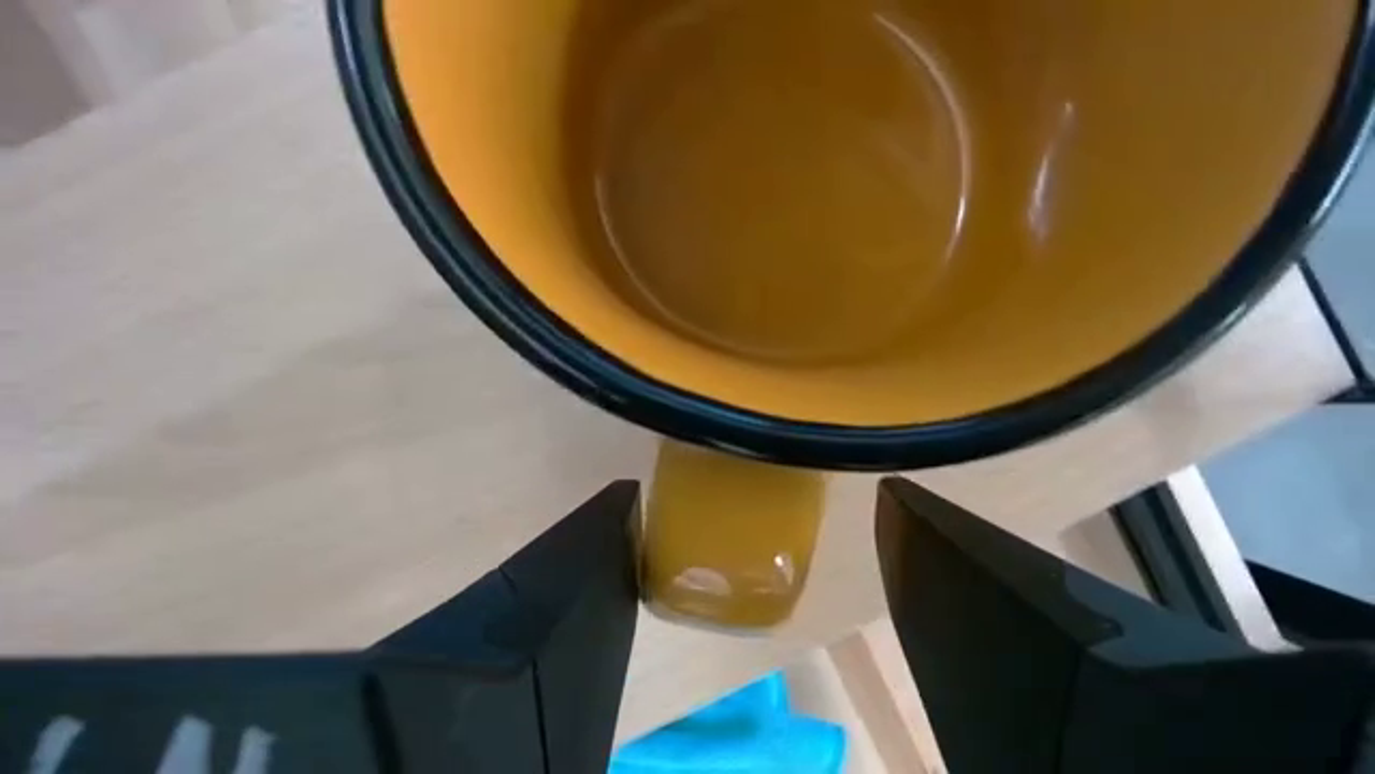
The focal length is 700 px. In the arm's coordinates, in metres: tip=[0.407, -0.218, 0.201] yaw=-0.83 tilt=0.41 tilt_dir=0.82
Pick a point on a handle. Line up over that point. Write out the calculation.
Handle: pixel (733, 512)
Where the gripper would land: (766, 506)
Offset right in the picture ≈ -0.006 m
Offset up in the picture ≈ 0.001 m
Picture right, in the arm's axes = (cos(yaw), sin(yaw)) = (cos(-0.83), sin(-0.83)) = (0.675, -0.738)
Picture up, in the arm's axes = (-sin(yaw), cos(yaw)) = (0.738, 0.675)
Move = offset right · picture right + offset up · picture up = -0.006 · (0.675, -0.738) + 0.001 · (0.738, 0.675) = (-0.003, 0.005) m
New position = tip + move = (0.407, -0.218) + (-0.003, 0.005) = (0.404, -0.213) m
Distance to move = √((-0.003)² + 0.005²) = 0.006 m
Lined up before the move (within 0.02 m)? 0.006 < 0.02, so yes
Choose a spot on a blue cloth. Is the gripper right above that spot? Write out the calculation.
Blue cloth: pixel (742, 738)
Where the gripper would land: (766, 506)
Offset right in the picture ≈ 0.002 m
Offset up in the picture ≈ -0.114 m
Picture right, in the arm's axes = (cos(yaw), sin(yaw)) = (cos(-0.83), sin(-0.83)) = (0.675, -0.738)
Picture up, in the arm's axes = (-sin(yaw), cos(yaw)) = (0.738, 0.675)
Move = offset right · picture right + offset up · picture up = 0.002 · (0.675, -0.738) + (-0.114) · (0.738, 0.675) = (-0.083, -0.078) m
New position = tip + move = (0.407, -0.218) + (-0.083, -0.078) = (0.324, -0.296) m
Distance to move = √((-0.083)² + (-0.078)²) = 0.114 m
Lined up (within 0.02 m)? 0.114 ≥ 0.02, so no
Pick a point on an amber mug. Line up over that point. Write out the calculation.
Amber mug: pixel (851, 228)
Where the gripper would land: (766, 506)
Offset right in the picture ≈ 0.019 m
Offset up in the picture ≈ 0.053 m
Picture right, in the arm's axes = (cos(yaw), sin(yaw)) = (cos(-0.83), sin(-0.83)) = (0.675, -0.738)
Picture up, in the arm's axes = (-sin(yaw), cos(yaw)) = (0.738, 0.675)
Move = offset right · picture right + offset up · picture up = 0.019 · (0.675, -0.738) + 0.053 · (0.738, 0.675) = (0.052, 0.022) m
New position = tip + move = (0.407, -0.218) + (0.052, 0.022) = (0.459, -0.196) m
Distance to move = √(0.052² + 0.022²) = 0.056 m
Lined up before the move (within 0.02 m)? 0.056 ≥ 0.02, so no
